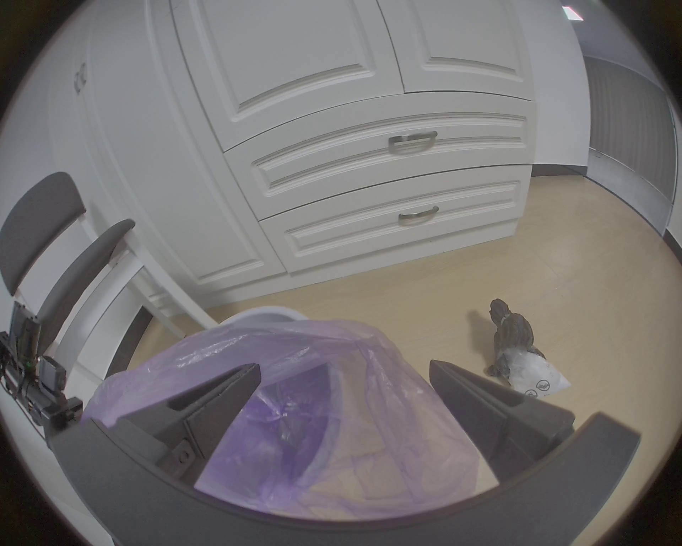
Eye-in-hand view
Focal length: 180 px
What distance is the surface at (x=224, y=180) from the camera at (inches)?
13.9 inches
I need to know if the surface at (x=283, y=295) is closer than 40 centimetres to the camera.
no
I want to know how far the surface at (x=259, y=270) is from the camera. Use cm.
53.9 centimetres
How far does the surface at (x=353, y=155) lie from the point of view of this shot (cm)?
34.2 centimetres
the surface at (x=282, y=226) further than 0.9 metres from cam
no
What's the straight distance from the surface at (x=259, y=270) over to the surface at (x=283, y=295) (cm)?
12.0 centimetres
